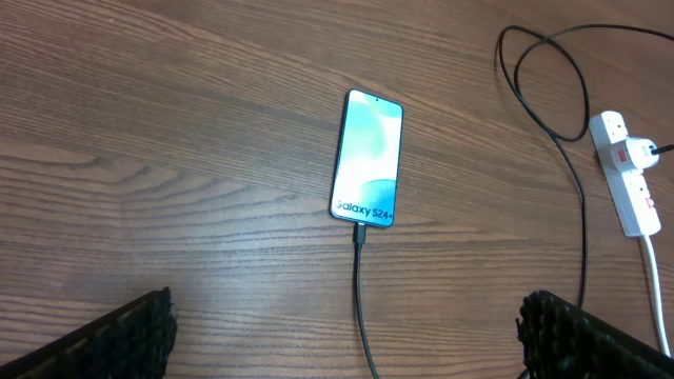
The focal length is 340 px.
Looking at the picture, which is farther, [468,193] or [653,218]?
[653,218]

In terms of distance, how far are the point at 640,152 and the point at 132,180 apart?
0.683 m

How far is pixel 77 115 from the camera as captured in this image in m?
0.303

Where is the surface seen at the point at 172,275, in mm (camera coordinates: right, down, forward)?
(-146, 76, 301)

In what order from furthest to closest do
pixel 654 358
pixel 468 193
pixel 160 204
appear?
pixel 468 193, pixel 160 204, pixel 654 358

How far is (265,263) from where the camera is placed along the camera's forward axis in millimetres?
333

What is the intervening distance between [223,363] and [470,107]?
1.425ft

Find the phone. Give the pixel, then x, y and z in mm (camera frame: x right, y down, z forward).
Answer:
[368, 158], at (35, -36, 392)

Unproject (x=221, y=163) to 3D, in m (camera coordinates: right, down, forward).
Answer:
(-0.115, -0.026, 0.339)

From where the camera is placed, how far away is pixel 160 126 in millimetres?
326

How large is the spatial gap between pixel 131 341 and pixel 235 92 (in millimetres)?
324

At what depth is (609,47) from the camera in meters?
0.659

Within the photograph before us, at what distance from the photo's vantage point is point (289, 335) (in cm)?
32.6

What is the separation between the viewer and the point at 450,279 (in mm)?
404

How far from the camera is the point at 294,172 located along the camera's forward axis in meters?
0.364

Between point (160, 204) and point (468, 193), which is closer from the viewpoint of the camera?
point (160, 204)

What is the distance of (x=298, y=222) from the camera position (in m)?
0.354

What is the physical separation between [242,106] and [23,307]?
0.249 meters

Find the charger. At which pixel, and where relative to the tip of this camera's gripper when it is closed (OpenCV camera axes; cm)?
(360,237), offset (2.6, 1.7, 27.2)
